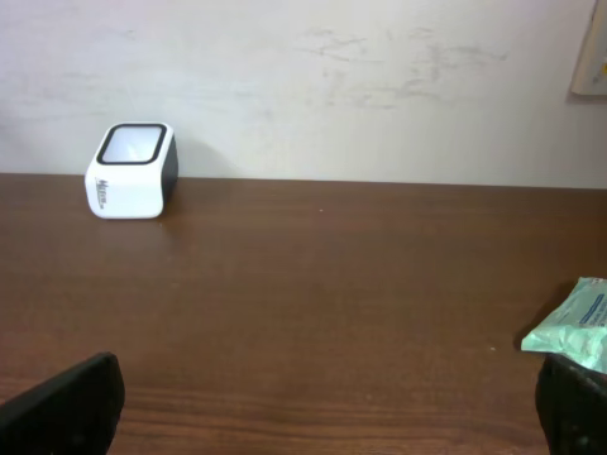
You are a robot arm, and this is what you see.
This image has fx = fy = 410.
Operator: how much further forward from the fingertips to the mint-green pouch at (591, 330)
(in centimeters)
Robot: 17.5
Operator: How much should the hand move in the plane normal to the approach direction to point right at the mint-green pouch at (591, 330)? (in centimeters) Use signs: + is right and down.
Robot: +19.8, +12.7
